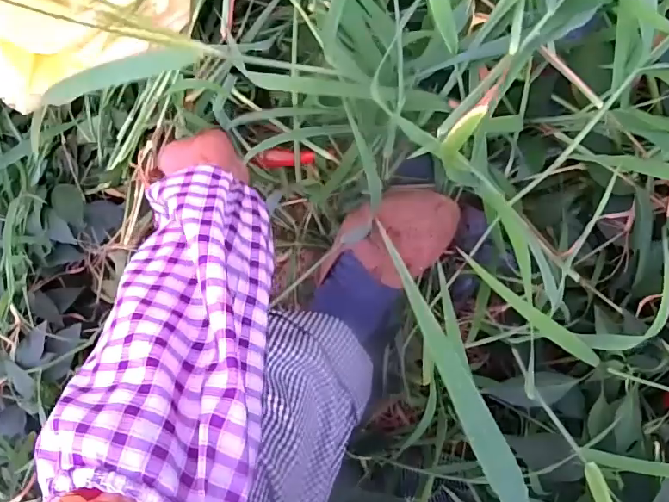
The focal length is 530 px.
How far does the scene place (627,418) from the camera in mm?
319

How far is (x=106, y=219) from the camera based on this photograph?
60.0 centimetres

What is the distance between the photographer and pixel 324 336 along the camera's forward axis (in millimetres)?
462

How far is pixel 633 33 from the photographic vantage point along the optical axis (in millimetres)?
243

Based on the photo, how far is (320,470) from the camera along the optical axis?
449 mm

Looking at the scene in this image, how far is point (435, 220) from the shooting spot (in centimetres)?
43.7
